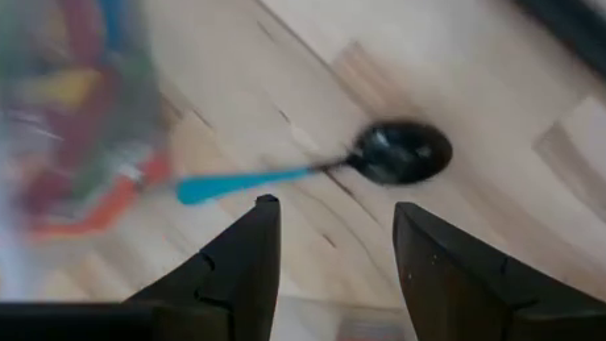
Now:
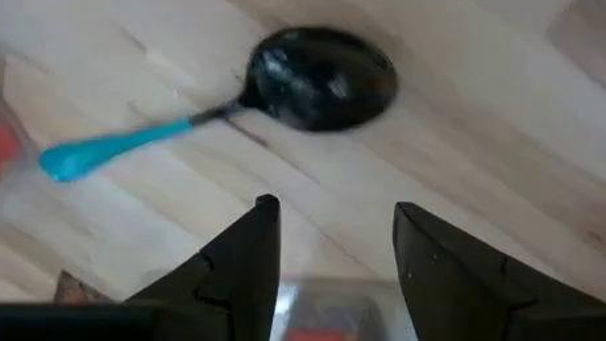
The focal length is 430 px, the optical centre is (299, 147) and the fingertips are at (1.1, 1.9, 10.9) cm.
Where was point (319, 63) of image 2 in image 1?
[410, 138]
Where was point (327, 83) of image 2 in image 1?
[415, 149]
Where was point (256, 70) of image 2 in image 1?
[366, 140]
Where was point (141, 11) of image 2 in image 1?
[295, 99]
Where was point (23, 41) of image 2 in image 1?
[203, 104]
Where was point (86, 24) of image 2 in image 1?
[254, 101]
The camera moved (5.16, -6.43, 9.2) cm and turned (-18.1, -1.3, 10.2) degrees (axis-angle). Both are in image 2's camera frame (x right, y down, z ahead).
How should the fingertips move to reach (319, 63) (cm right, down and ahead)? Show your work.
Same point in image 1: (410, 138)
Lens distortion: small
Without the rotation = (410, 138) rotated by (18.1, 1.3, -10.2) degrees = (412, -26)
Shift in x = 412 - 319 = 93 px
Pixels from centre = 412 - 299 = 113 px
Depth = (focal length * move right - pixels from centre * move ahead) / shift = (430 * 5.16 - 113 * 9.2) / 93 = (2218.8 - 1039.6) / 93 = 1179.2 / 93 = 12.7 cm
Right of the camera = (x - centre x) * depth / focal length = (319 - 299) * 12.7 / 430 = 0.6 cm
Down from the camera = (y - centre y) * depth / focal length = (63 - 147) * 12.7 / 430 = -2.5 cm
Offset = (right, down, depth) - fingertips = (0.6, -2.5, 12.7) - (1.1, 1.9, 10.9) = (-0.5, -4.4, 1.8) cm
Would closing now pinch that exact spot? no
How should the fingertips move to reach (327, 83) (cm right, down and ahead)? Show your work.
Same point in image 1: (415, 149)
Lens distortion: small
Without the rotation = (415, 149) rotated by (18.1, 1.3, -10.2) degrees = (418, -15)
Shift in y = -15 - 83 = -98 px
Pixels from centre = -15 - 147 = -162 px
Depth = (focal length * move down - pixels from centre * move ahead) / shift = (430 * (-6.43) - (-162) * 9.2) / (-98) = (-2764.9 - (-1490.4)) / (-98) = -1274.5 / (-98) = 13.0 cm
Right of the camera = (x - centre x) * depth / focal length = (327 - 299) * 13.0 / 430 = 0.8 cm
Down from the camera = (y - centre y) * depth / focal length = (83 - 147) * 13.0 / 430 = -1.9 cm
Offset = (right, down, depth) - fingertips = (0.8, -1.9, 13.0) - (1.1, 1.9, 10.9) = (-0.3, -3.8, 2.1) cm
Would closing now pinch that exact spot? no
